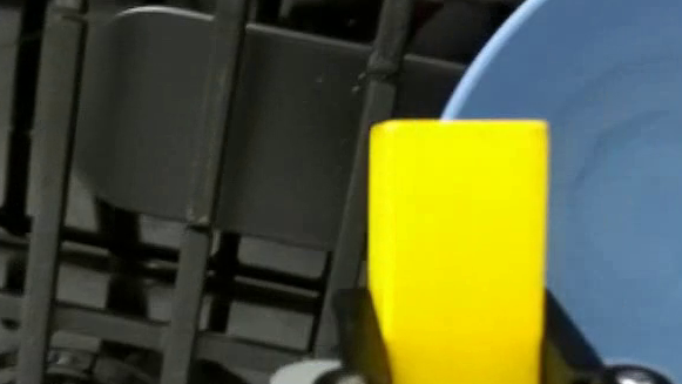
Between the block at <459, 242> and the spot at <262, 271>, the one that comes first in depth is the block at <459, 242>.
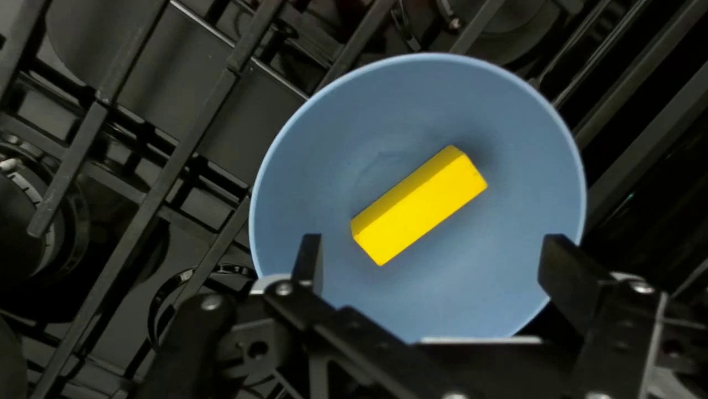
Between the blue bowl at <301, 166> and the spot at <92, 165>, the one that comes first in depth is the blue bowl at <301, 166>.
